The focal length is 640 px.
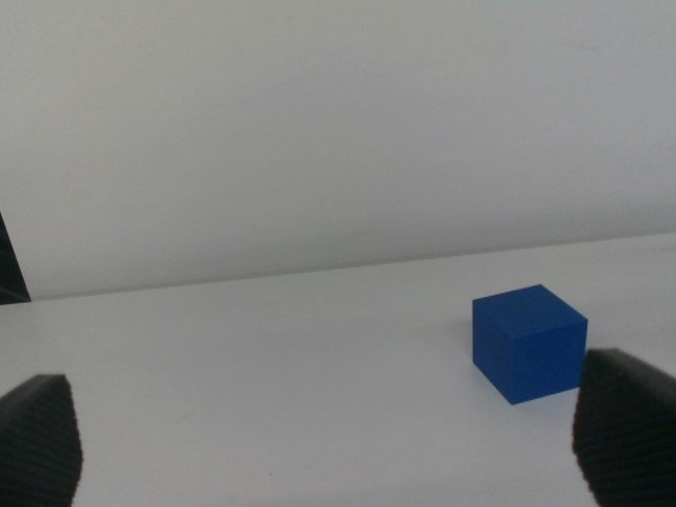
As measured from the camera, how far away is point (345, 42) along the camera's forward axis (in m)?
0.561

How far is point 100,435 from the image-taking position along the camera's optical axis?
1.352 feet

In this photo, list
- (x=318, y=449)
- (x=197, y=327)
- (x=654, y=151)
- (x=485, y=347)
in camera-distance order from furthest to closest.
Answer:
(x=654, y=151) > (x=197, y=327) > (x=485, y=347) > (x=318, y=449)

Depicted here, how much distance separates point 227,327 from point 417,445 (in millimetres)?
203

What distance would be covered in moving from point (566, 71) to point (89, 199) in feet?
1.501

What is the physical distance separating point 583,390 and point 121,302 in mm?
523

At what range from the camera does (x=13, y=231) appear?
602 mm

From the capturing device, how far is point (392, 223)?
0.640 m

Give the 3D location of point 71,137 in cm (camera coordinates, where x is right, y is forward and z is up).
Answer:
(-24.2, 57.0, 10.6)

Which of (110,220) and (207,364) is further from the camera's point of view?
(110,220)

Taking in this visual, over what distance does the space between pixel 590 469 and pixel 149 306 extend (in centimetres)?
49.9

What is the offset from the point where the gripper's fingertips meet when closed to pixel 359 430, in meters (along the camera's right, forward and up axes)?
(0.016, 0.280, -0.081)

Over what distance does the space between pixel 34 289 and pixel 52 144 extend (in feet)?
0.506

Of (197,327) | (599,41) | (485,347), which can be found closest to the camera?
(485,347)

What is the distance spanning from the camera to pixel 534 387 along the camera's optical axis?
40.7 cm

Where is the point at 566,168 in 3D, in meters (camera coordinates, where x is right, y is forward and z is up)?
(0.222, 0.634, 0.083)

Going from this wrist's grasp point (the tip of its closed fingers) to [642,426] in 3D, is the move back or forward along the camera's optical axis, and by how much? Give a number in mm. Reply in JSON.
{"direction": "back", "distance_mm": 19}

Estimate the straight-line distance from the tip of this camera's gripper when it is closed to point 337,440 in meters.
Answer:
0.287

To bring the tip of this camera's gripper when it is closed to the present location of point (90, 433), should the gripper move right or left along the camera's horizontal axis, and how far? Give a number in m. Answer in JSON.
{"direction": "left", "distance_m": 0.162}

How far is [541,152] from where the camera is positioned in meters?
0.625

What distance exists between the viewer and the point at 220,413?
0.423 m

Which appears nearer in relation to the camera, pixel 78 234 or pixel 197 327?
pixel 197 327

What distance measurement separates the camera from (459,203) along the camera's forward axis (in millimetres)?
639

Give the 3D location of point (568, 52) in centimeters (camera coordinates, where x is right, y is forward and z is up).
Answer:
(20.6, 58.6, 18.0)

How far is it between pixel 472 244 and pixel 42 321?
1.373ft

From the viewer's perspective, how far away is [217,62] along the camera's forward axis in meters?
0.556

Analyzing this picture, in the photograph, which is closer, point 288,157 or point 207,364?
point 207,364
